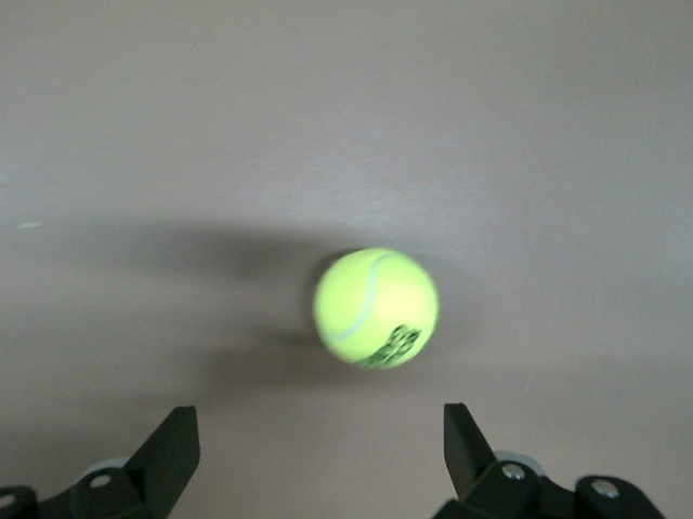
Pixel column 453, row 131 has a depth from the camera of 0.270 meters.
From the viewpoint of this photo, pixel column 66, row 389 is 0.266 meters away.
